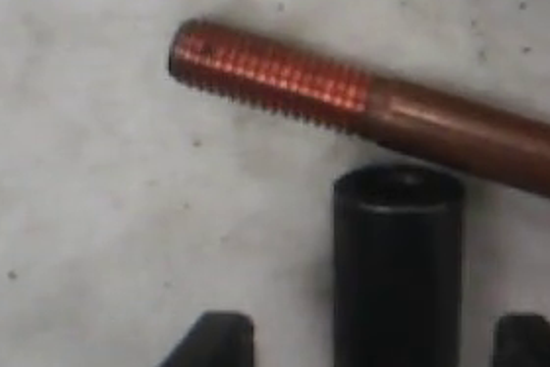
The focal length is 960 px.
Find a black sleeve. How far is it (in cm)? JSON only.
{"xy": [397, 301], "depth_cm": 12.6}
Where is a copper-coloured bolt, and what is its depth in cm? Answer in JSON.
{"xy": [476, 144], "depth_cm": 12.4}
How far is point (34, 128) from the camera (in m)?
0.135
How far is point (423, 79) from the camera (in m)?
0.132
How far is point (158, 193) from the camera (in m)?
0.138
